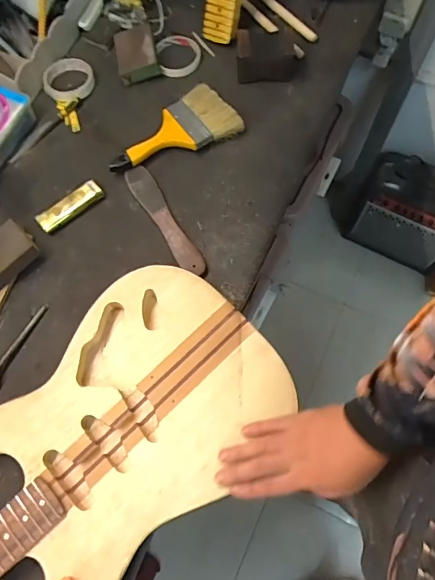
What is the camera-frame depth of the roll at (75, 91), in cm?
76.6
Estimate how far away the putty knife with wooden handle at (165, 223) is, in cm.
67.9
